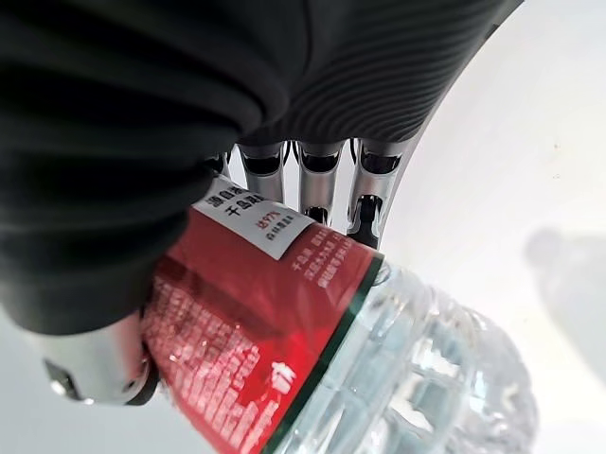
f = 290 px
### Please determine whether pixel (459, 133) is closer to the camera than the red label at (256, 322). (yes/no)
no

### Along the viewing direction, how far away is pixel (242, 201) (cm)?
9.4

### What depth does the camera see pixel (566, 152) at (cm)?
23.6

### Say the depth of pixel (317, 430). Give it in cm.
7.0

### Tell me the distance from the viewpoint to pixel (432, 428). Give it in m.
0.067

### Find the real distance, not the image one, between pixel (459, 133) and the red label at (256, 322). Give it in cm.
41.3

